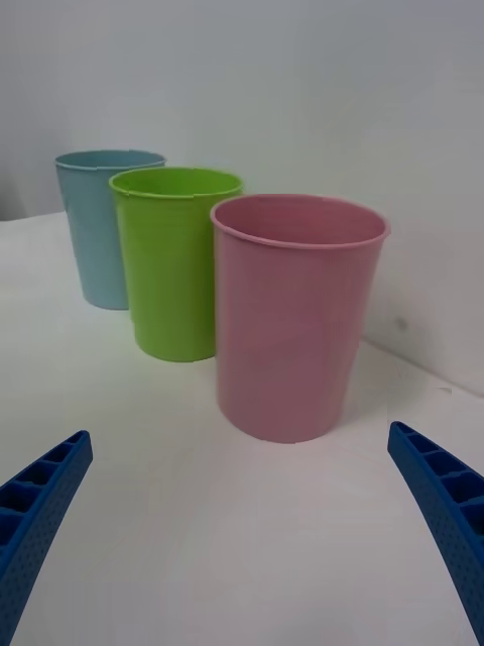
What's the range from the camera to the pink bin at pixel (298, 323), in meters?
Approximately 0.341 m.

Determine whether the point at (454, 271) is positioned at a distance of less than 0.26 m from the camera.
no

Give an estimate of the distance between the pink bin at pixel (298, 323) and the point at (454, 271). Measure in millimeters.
I'd say 252 mm.

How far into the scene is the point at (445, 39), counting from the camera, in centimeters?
I'd estimate 39.8 cm.

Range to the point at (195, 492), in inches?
It's roughly 14.5 in from the lens.

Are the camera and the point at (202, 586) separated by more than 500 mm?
no

